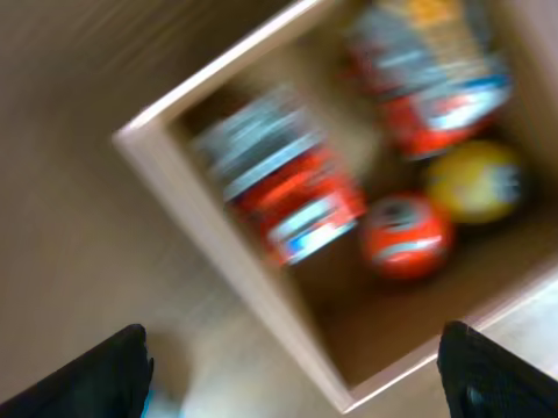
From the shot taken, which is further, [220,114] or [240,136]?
[220,114]

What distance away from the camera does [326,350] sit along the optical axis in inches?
9.55

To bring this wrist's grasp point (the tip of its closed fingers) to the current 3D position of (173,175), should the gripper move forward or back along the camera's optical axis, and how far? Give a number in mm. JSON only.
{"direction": "forward", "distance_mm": 80}

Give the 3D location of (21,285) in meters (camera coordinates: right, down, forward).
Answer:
(-0.190, 0.056, 0.286)

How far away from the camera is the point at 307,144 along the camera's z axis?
0.21 m

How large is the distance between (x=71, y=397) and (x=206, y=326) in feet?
0.80

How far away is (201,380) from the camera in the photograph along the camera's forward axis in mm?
312

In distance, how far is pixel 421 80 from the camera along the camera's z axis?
0.20 meters

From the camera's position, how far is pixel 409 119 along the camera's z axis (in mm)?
229

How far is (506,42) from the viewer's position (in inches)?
7.78

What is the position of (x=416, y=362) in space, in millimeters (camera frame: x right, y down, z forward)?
(75, 83, 200)

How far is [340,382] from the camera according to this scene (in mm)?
210

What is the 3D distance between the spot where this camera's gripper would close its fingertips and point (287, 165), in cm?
13.0

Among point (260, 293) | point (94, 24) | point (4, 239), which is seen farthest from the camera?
point (4, 239)

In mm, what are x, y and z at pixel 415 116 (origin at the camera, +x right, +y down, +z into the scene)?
(83, -56, 224)

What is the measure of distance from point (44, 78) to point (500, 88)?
0.924 feet

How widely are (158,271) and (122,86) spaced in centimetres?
13.3

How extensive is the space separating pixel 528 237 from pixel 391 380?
0.408 feet

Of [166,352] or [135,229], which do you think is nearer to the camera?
[135,229]

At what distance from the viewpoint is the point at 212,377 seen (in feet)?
1.02

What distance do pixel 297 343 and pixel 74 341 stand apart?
0.20m

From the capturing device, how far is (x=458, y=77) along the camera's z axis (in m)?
0.20

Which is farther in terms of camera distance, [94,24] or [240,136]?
[94,24]

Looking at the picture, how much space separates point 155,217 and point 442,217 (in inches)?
7.88

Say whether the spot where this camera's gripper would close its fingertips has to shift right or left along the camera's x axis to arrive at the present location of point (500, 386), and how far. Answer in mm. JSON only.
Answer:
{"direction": "right", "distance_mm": 36}

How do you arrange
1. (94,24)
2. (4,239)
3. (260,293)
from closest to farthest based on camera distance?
1. (260,293)
2. (94,24)
3. (4,239)

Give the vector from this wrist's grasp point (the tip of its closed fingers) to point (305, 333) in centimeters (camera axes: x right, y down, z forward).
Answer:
(1.0, 3.3, 10.8)
